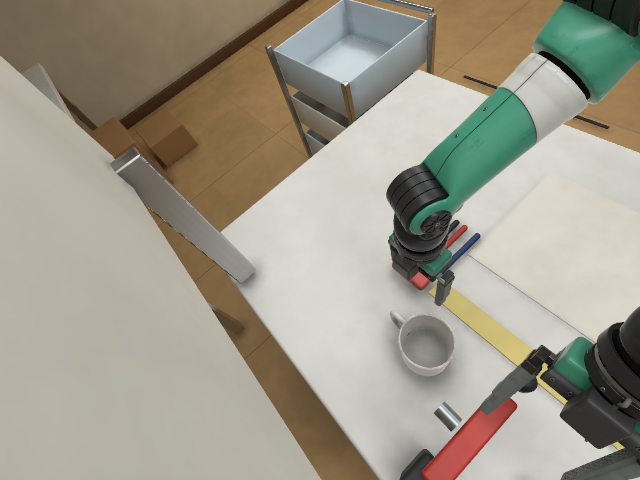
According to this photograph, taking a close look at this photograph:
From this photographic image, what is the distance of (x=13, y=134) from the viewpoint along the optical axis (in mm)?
223

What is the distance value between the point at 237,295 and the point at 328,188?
45.89 inches

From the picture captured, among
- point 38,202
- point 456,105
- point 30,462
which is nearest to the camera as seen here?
point 30,462

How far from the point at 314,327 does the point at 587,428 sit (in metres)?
0.461

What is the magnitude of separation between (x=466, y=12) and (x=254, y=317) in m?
2.824

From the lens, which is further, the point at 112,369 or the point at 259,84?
the point at 259,84

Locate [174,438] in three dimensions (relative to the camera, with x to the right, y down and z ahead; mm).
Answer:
(-58, 79, 127)

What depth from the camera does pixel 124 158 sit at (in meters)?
0.433

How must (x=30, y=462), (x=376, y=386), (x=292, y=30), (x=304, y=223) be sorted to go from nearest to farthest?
1. (x=30, y=462)
2. (x=376, y=386)
3. (x=304, y=223)
4. (x=292, y=30)

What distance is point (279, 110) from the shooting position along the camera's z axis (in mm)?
2530

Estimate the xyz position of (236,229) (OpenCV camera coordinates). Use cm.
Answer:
(-21.9, -2.8, 83.8)

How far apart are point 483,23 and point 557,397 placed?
2.835 meters

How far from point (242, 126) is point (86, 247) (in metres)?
2.577

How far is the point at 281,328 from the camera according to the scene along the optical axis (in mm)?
671

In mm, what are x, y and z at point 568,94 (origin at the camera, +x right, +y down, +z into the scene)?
(199, -117, 256)

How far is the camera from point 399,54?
1.194 m

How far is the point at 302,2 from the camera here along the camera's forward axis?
10.833 ft

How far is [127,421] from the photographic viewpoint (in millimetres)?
113

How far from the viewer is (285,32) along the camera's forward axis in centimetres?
312.2

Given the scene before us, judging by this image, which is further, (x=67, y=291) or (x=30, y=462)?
(x=67, y=291)

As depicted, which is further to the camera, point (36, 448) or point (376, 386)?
point (376, 386)

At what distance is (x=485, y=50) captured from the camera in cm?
226.9

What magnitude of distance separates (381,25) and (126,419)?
1623 mm
